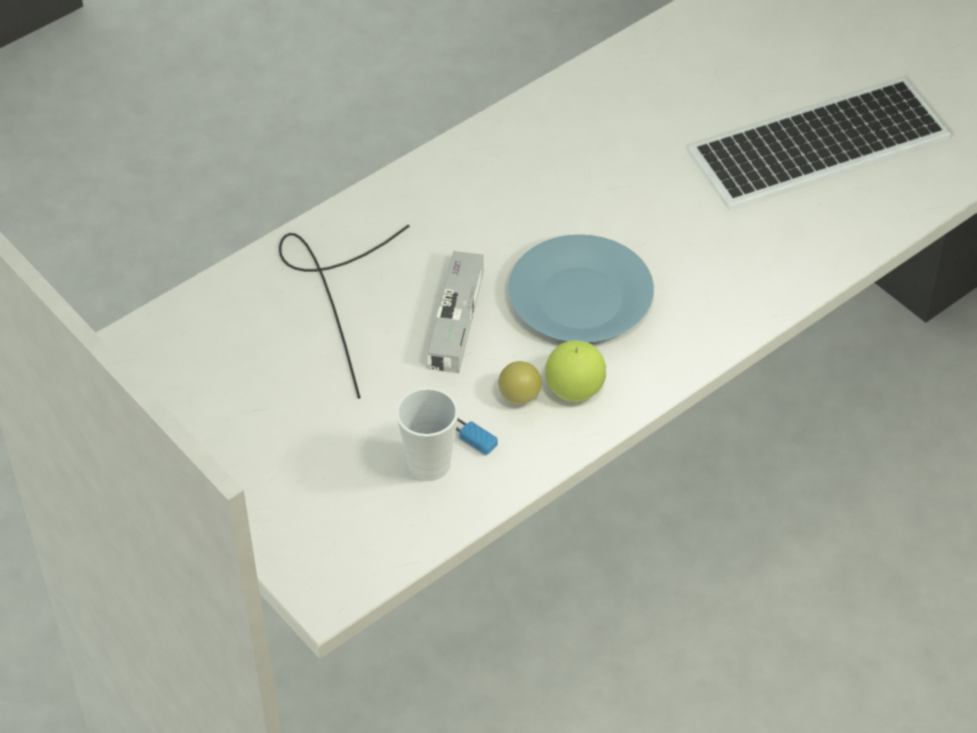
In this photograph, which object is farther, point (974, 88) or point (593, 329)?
point (974, 88)

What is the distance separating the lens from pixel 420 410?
107.54 inches

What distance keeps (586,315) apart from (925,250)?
4.075 ft

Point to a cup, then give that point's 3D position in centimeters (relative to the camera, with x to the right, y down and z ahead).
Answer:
(427, 431), at (-7.7, 8.3, 276.0)

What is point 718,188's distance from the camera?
120.52 inches

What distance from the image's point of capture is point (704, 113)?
10.431 feet

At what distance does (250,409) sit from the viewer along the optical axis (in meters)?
2.827

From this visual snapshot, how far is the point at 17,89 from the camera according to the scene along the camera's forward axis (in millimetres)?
4513

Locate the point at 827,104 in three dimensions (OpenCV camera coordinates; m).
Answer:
(0.495, -0.382, 3.169)

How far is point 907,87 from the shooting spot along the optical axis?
3187 mm

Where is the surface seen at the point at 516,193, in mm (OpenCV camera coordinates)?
(40, -245, 3077)

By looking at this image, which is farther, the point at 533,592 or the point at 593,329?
the point at 533,592

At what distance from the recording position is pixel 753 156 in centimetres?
309.7

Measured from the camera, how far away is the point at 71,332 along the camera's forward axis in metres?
2.410

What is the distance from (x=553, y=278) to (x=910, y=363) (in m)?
1.264

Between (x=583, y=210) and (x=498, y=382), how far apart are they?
362mm

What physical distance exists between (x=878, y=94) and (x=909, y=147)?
11.0 centimetres
